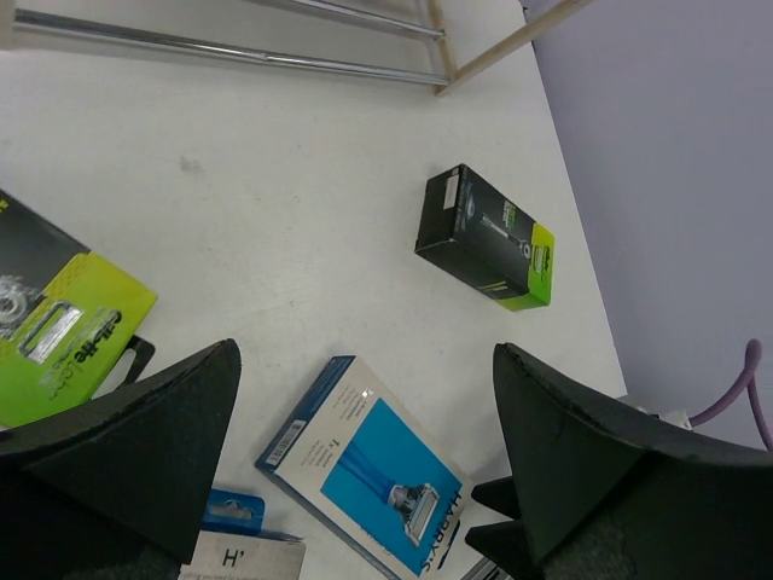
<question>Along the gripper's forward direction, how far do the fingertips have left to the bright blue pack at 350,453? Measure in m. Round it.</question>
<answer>0.06 meters</answer>
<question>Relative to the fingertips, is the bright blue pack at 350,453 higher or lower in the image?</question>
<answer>Lower</answer>
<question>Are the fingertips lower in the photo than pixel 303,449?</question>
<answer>No</answer>
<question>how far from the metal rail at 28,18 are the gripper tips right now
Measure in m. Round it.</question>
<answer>0.33 meters</answer>
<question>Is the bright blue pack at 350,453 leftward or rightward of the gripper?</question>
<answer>Left</answer>
